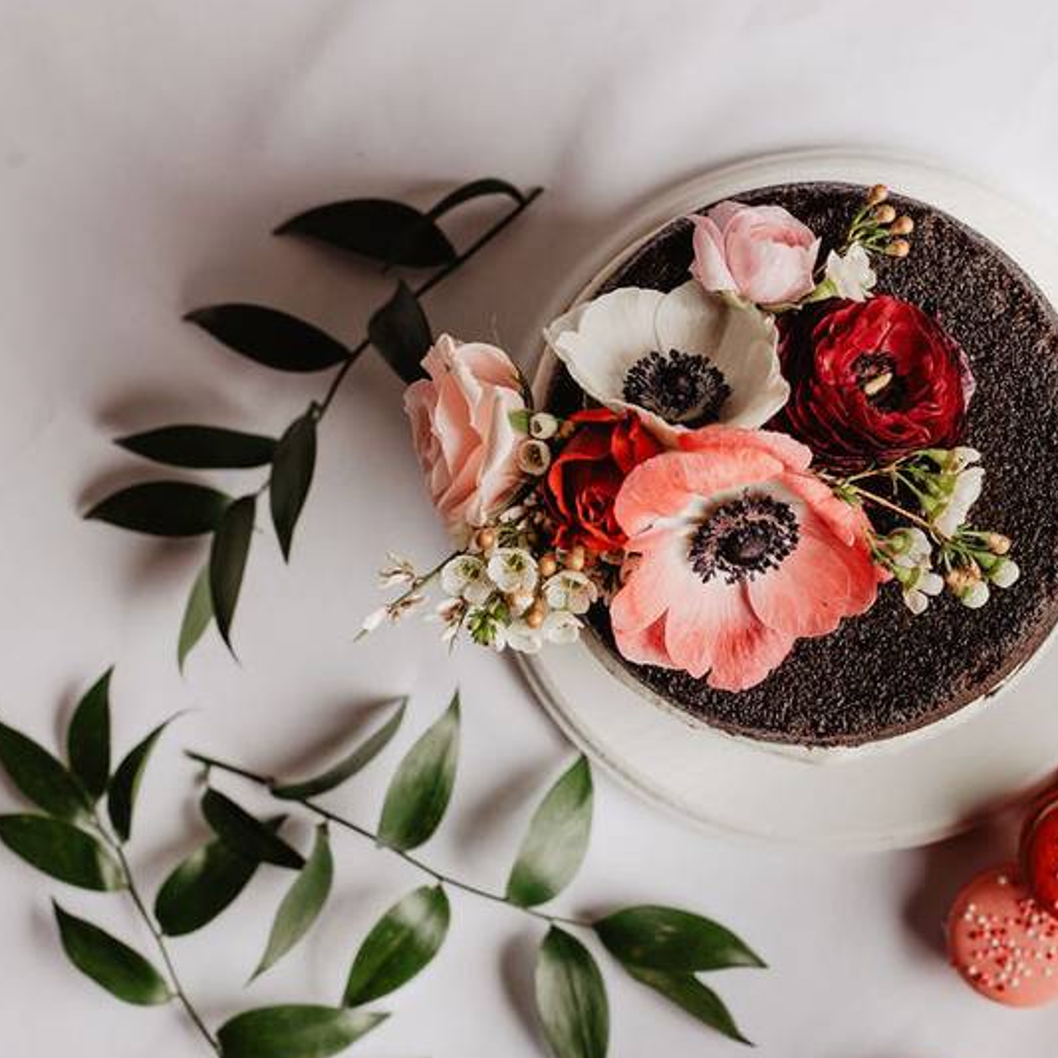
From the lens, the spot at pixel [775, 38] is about 0.666 metres away.
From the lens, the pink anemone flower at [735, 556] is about 0.513 metres away.
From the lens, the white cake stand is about 0.651 metres away.
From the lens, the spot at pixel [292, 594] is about 0.675 metres away.
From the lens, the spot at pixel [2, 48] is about 0.669 metres away.
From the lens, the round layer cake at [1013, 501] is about 0.590 metres away.
